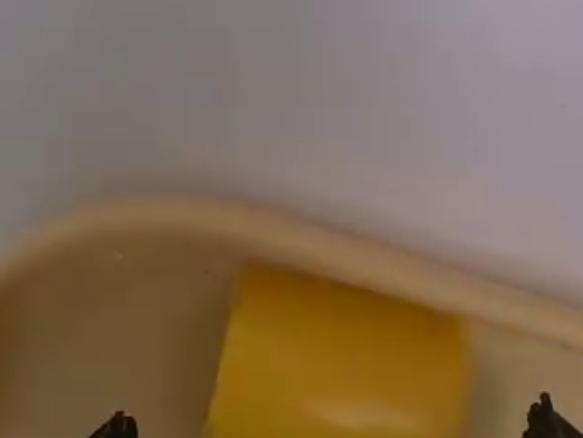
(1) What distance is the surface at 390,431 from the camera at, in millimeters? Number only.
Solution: 82
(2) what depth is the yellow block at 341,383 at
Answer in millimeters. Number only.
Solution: 82
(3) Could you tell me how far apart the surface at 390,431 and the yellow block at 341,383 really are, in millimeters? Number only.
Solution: 8
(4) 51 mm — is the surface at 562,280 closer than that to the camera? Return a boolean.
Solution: false
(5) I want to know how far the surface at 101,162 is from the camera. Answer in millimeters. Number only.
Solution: 94
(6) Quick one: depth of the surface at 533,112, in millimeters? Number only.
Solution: 89
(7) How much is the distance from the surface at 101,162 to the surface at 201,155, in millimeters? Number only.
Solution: 14
